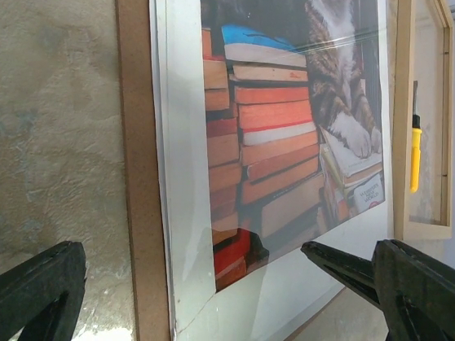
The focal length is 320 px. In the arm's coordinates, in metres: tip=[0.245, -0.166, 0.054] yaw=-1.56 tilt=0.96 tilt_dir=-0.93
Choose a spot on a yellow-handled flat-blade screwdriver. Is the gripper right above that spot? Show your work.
Yellow-handled flat-blade screwdriver: at (416, 120)
Where the gripper would land: (147, 238)
Error right in the image ≈ 0.385 m
Error up in the image ≈ 0.080 m
Image right, in the arm's axes = (cos(yaw), sin(yaw)) = (cos(-1.56), sin(-1.56)) = (0.011, -1.000)
Image up, in the arm's axes = (-sin(yaw), cos(yaw)) = (1.000, 0.011)
Move = error right · image right + error up · image up = 0.385 · (0.011, -1.000) + 0.080 · (1.000, 0.011) = (0.084, -0.384) m
Target = tip + move = (0.245, -0.166) + (0.084, -0.384) = (0.329, -0.550) m
Length of the move = √(0.084² + (-0.384)²) = 0.393 m
Lined up (within 0.02 m)? 0.393 ≥ 0.02, so no
